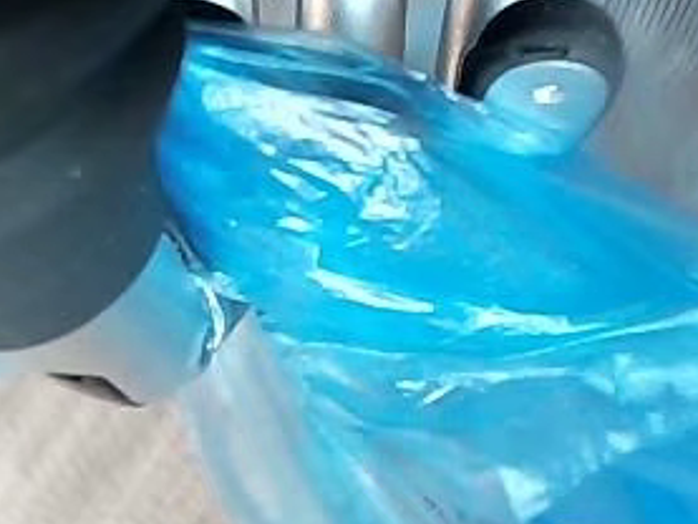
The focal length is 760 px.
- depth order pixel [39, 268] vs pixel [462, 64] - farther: pixel [462, 64]
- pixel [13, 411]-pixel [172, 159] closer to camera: pixel [172, 159]
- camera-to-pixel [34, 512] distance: 66.9 centimeters
